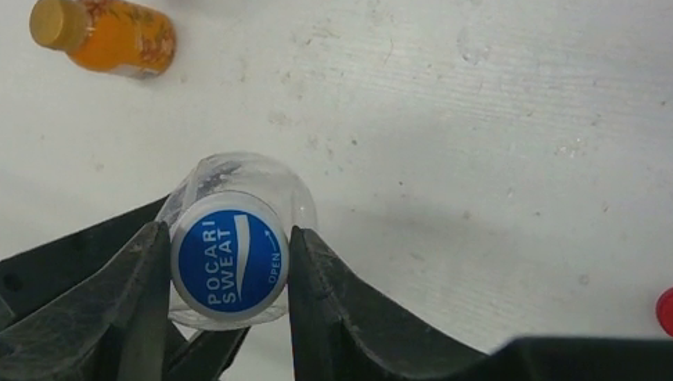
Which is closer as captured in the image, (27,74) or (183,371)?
(183,371)

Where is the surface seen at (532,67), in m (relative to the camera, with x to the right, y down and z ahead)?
(0.124, -0.080, 0.405)

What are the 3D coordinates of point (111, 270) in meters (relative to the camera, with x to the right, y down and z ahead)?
(-0.041, 0.015, 0.105)

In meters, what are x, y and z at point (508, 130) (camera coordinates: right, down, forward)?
(0.110, -0.039, 0.413)

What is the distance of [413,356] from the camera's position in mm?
73

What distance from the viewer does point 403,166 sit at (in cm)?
43.9

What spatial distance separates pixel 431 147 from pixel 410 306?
113 mm

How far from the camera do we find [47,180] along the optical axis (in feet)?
1.900

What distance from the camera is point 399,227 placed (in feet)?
1.452

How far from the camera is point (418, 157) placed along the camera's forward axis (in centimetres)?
43.5

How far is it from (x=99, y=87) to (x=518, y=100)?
37.2 centimetres

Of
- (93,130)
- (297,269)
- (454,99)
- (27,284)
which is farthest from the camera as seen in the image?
(93,130)

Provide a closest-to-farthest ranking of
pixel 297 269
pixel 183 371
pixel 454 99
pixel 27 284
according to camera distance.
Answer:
pixel 297 269 < pixel 27 284 < pixel 183 371 < pixel 454 99

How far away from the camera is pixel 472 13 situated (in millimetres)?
417

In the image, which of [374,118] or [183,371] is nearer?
[183,371]

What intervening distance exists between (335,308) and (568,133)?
1.124 feet

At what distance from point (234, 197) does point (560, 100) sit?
1.022 ft

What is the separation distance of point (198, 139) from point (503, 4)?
0.258 meters

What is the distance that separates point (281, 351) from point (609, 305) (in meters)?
0.233

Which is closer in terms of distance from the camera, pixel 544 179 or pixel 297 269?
pixel 297 269

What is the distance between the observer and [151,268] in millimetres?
110

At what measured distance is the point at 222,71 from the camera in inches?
19.43

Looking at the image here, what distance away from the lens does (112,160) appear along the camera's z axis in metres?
0.543
